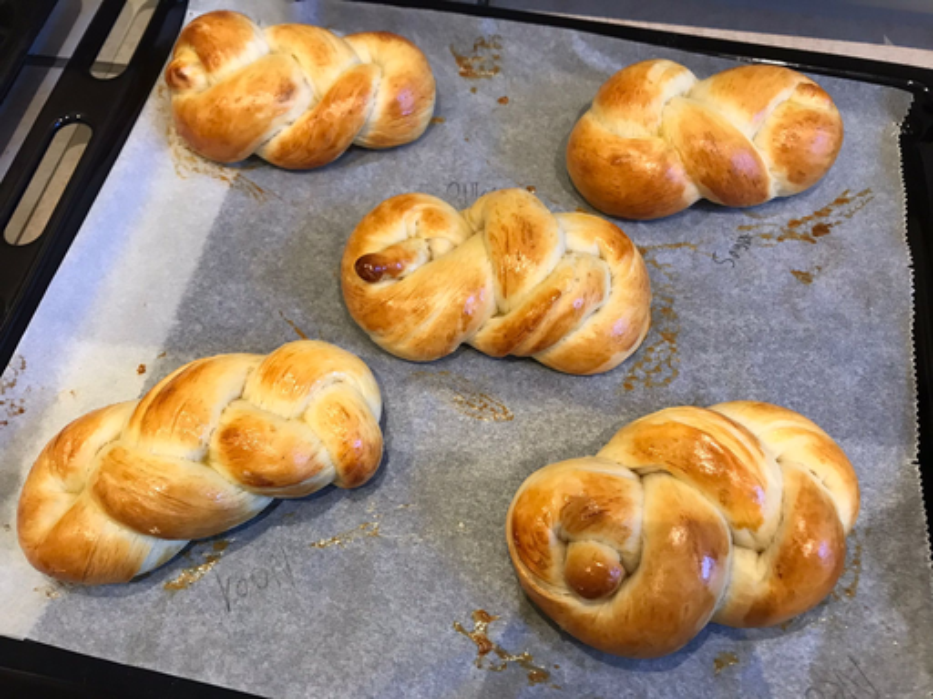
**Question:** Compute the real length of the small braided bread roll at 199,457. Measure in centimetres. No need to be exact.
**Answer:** ~14 cm

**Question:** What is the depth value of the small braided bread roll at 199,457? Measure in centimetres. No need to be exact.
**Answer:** ~35 cm

